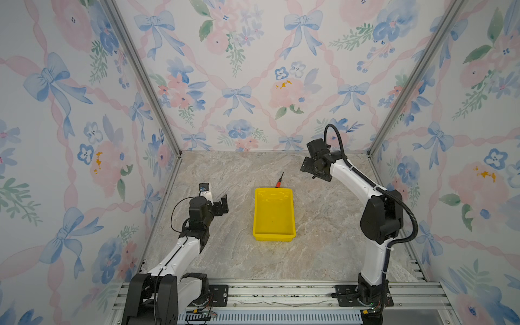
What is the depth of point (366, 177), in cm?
57.6
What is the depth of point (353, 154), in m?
1.215
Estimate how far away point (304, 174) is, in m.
1.125
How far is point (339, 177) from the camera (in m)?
0.648
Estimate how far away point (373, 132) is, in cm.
114.6
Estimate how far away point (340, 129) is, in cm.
113.6
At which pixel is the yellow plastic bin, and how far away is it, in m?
(274, 218), 0.955 m
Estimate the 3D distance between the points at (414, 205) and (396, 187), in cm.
14.8
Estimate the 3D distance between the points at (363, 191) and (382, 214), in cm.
7.3
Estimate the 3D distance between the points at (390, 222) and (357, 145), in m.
0.789
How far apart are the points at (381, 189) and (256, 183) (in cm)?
65.2
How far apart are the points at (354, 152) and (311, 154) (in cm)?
61.6
